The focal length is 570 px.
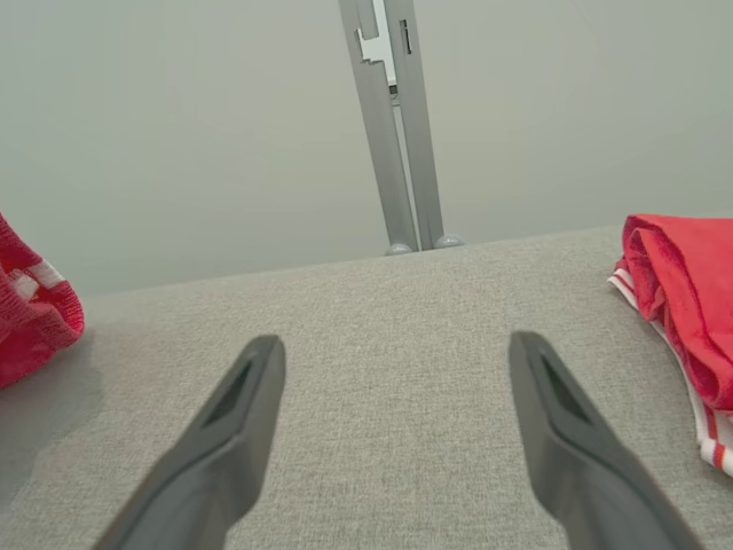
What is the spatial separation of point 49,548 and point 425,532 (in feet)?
0.54

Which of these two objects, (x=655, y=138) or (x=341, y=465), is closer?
(x=341, y=465)

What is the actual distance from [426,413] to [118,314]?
0.28 m

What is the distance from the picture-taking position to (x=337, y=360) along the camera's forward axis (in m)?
0.32

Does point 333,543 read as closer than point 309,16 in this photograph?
Yes

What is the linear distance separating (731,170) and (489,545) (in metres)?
0.64

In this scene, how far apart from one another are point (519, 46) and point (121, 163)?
0.51 meters

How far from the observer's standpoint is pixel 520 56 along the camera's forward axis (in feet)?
2.08

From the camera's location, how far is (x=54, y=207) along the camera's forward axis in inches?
30.75

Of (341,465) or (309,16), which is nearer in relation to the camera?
(341,465)

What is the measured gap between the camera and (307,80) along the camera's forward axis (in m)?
0.67

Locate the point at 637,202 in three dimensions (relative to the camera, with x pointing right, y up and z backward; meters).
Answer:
(0.335, 0.090, -0.696)

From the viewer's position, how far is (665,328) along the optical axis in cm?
26.3

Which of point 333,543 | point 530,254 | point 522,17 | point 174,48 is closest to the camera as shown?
point 333,543

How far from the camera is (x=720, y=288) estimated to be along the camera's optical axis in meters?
0.26

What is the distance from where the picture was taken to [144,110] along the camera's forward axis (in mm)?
706

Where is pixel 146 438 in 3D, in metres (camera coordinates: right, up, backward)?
(-0.114, -0.085, -0.290)

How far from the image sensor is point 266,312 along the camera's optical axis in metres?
0.39

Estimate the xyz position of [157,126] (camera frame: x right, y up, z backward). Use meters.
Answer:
(-0.259, 0.184, -0.713)

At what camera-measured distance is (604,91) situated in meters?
0.64

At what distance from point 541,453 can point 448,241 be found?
0.68m

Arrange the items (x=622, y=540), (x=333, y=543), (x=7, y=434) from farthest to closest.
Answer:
(x=7, y=434) > (x=333, y=543) > (x=622, y=540)

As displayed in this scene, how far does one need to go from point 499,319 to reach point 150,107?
21.97 inches
